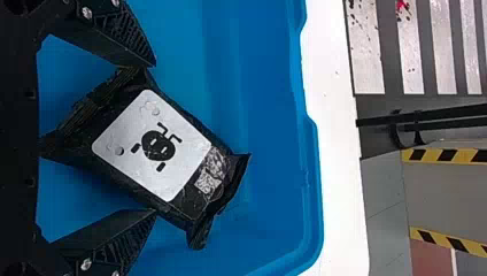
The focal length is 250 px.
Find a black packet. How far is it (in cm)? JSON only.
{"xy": [137, 142], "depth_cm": 16.3}
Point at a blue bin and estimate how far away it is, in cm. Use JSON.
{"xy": [225, 41], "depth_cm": 24.7}
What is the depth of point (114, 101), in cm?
16.8
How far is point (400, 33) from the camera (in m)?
2.115
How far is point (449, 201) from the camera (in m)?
1.766
